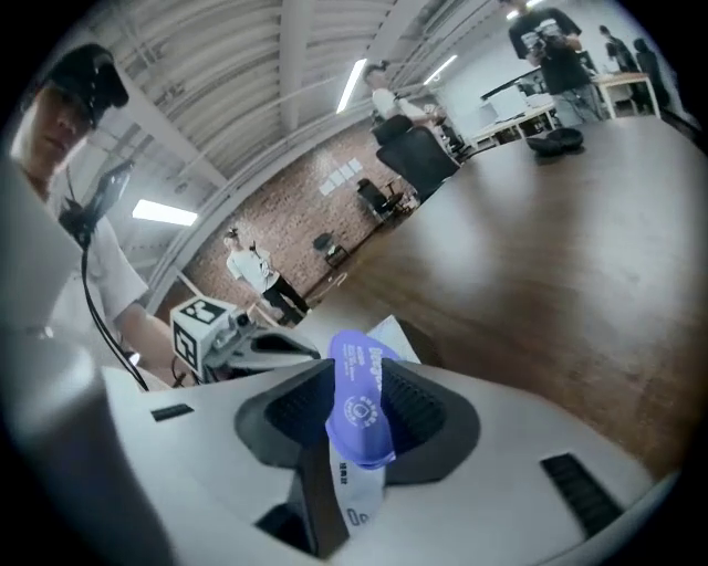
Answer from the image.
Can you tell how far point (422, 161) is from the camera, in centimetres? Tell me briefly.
The z-distance from the camera to point (422, 161) is 97.2 centimetres.
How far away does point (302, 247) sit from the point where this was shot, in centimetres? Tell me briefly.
In camera coordinates, point (302, 247) has a depth of 344.4 centimetres.
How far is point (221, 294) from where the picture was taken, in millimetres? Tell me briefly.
From the viewpoint of this photo, point (221, 294) is 3009 millimetres away.
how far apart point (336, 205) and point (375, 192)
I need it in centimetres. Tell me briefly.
Measured in 3D, the distance from point (336, 205) to point (375, 192) is 89.2 centimetres.
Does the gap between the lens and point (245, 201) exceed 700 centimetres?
No
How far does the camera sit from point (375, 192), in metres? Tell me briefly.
The z-distance from the camera to point (375, 192) is 3.313 metres.
